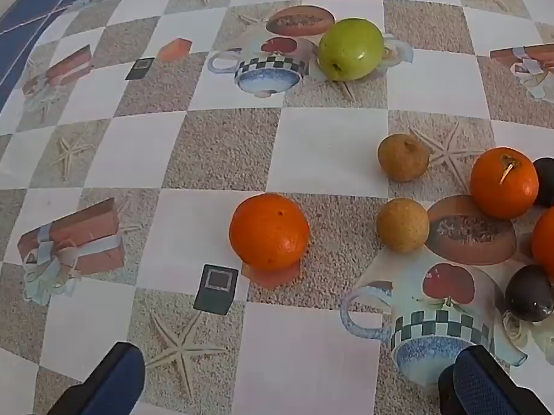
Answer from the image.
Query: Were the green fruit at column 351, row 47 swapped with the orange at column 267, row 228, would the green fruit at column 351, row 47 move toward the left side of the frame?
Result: yes
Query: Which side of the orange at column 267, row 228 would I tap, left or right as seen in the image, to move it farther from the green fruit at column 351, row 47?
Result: right
